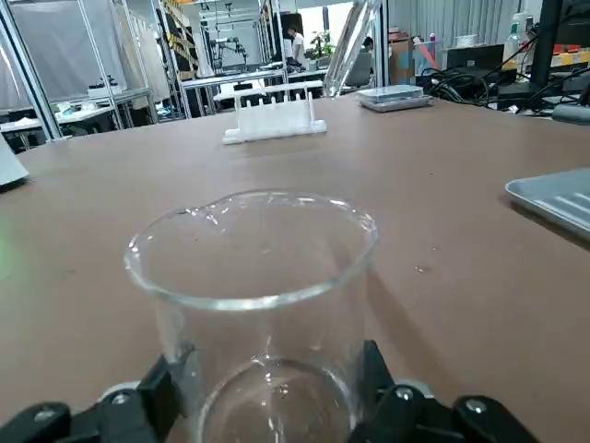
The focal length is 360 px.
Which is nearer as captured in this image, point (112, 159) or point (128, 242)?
point (128, 242)

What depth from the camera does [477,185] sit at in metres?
0.384

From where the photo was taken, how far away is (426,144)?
0.565 meters

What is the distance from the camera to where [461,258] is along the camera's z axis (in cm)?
26.2

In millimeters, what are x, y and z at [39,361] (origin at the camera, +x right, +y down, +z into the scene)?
(-158, 85, 218)

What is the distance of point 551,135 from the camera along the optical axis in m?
0.525

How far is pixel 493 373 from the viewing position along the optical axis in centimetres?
17.0

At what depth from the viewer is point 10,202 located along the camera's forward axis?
56.3 centimetres

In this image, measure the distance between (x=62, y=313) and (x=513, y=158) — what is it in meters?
0.510

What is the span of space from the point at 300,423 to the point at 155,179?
509 millimetres

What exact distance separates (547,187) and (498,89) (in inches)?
24.62

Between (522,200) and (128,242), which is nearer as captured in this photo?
(522,200)

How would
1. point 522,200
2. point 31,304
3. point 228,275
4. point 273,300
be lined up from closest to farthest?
point 273,300 → point 228,275 → point 31,304 → point 522,200

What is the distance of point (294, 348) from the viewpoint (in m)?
0.141

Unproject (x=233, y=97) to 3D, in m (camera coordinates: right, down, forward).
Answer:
(-0.134, -0.269, 0.762)

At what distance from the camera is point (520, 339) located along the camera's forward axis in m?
0.187

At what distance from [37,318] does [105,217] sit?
20.6 centimetres
